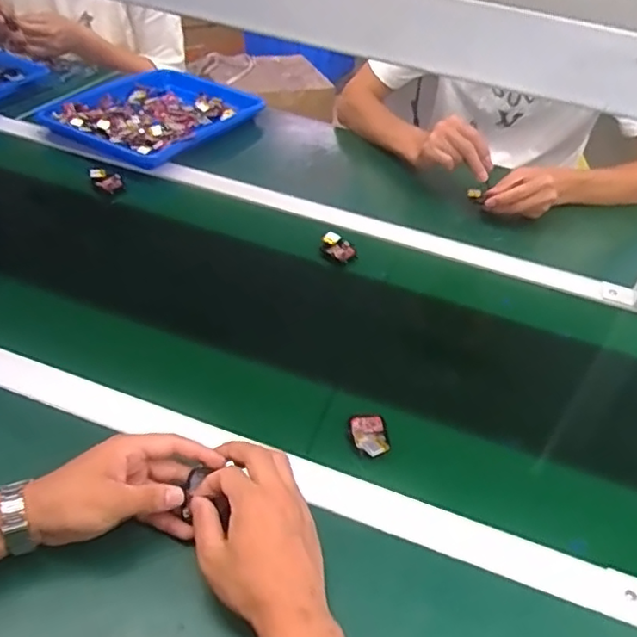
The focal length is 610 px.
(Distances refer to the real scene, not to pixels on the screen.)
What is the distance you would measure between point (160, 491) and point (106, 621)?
0.315 ft

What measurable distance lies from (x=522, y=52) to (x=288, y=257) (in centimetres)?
56.5

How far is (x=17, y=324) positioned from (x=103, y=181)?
1.008 ft

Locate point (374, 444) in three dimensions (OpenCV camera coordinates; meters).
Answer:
(0.053, 0.119, 0.579)

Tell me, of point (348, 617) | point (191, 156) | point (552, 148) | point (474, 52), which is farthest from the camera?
point (552, 148)

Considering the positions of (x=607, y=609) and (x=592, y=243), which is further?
(x=592, y=243)

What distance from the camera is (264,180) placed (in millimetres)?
1030

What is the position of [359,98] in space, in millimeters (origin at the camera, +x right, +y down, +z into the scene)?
(71, -384, 1075)

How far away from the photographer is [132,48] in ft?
4.084

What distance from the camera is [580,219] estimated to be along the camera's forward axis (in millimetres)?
1013

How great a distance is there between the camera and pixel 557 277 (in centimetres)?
84.1

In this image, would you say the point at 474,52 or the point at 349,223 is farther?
the point at 349,223

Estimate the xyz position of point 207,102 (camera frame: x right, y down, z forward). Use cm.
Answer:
(-19.8, -38.5, 109.4)

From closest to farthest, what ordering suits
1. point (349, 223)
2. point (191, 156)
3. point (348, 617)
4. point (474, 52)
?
point (474, 52), point (348, 617), point (349, 223), point (191, 156)

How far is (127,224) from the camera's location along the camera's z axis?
0.931m

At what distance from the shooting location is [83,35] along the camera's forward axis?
1.168 metres

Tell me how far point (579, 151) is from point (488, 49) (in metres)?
0.941

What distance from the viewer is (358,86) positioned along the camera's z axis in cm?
111.4

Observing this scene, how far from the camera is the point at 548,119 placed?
1062 millimetres

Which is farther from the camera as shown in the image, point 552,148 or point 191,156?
point 552,148

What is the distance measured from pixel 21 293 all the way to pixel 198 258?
29.1 cm

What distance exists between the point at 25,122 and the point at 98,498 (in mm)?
751

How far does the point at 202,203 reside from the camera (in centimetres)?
89.2
